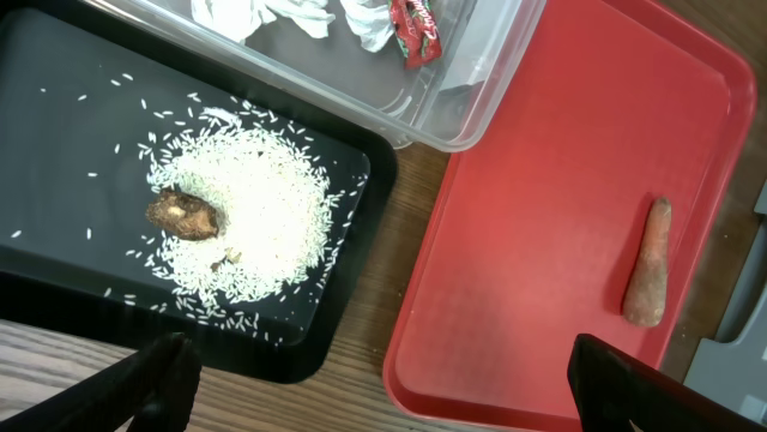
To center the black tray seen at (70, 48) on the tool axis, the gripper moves 20 cm to the left and 6 cm up.
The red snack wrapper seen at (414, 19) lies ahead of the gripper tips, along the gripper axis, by 23 cm.
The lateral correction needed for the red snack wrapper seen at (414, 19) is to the right.
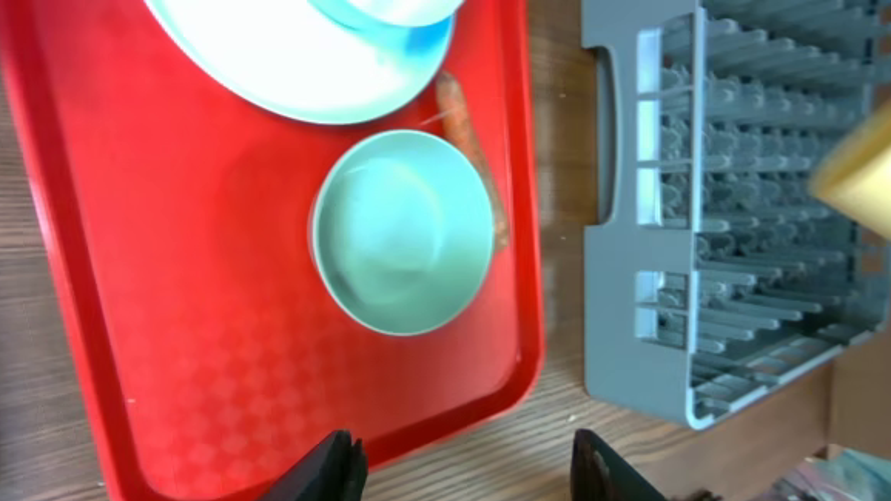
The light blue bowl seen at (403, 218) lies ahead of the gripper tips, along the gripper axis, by 25 cm.
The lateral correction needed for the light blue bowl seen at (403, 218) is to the left.
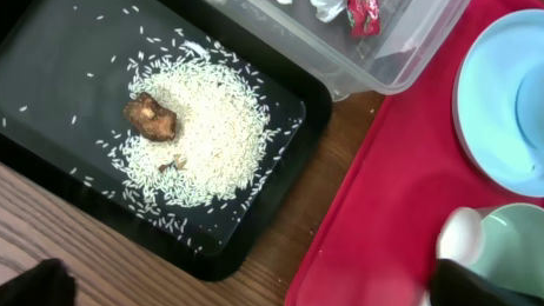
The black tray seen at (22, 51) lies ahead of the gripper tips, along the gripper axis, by 24 cm.
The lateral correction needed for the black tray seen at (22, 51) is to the left.
